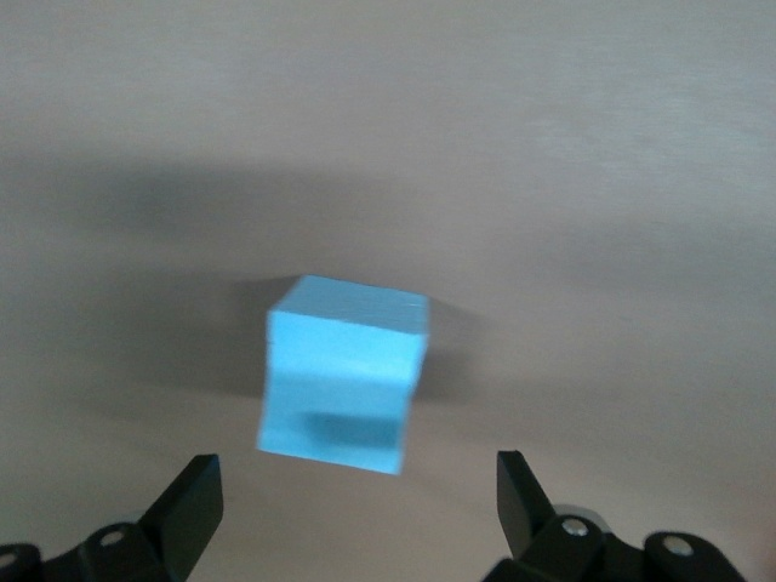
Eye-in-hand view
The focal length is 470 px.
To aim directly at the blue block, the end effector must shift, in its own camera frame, up.
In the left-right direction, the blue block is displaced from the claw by 5 millimeters to the left.
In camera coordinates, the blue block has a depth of 172 millimeters.
